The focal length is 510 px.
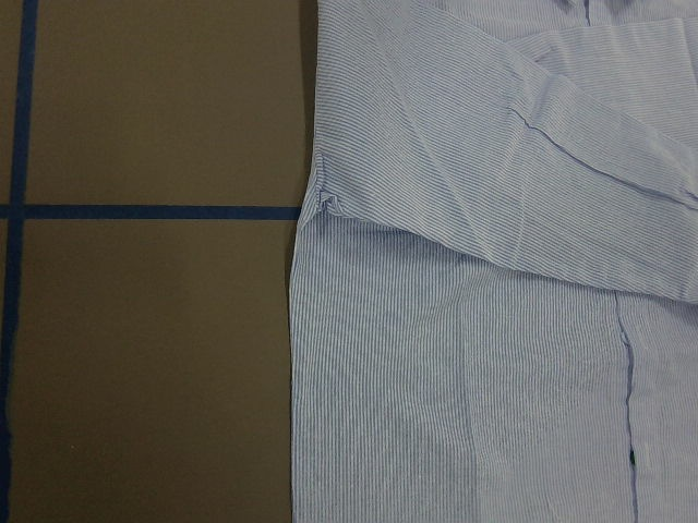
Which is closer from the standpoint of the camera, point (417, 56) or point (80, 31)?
point (80, 31)

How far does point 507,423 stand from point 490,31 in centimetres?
32.2

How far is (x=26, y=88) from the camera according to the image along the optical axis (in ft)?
1.142

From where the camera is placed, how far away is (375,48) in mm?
405

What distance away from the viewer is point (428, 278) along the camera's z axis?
381mm

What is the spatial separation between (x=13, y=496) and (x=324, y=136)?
30.8cm

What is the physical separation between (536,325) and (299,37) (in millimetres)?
290

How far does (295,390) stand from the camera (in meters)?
0.350

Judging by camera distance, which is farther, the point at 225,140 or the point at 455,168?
the point at 455,168

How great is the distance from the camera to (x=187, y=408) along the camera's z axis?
33.7 cm

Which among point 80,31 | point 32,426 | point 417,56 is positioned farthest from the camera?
point 417,56

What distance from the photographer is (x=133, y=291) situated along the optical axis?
0.342 meters

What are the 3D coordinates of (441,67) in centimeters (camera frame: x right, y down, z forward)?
(7.5, -16.2, 41.5)

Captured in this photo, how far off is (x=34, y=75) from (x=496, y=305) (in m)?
0.371

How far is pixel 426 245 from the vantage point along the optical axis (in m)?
0.386

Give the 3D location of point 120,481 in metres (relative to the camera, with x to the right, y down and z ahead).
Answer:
(-0.146, 0.138, 0.322)

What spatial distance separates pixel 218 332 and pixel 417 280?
0.148m

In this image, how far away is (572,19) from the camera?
44.9 centimetres

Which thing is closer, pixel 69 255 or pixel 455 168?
pixel 69 255

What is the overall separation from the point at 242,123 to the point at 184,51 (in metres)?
0.068

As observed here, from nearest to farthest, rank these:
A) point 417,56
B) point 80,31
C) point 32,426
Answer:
point 32,426 < point 80,31 < point 417,56

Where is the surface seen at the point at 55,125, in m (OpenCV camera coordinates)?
(-0.203, -0.096, 0.348)

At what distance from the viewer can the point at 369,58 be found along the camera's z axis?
1.312 feet
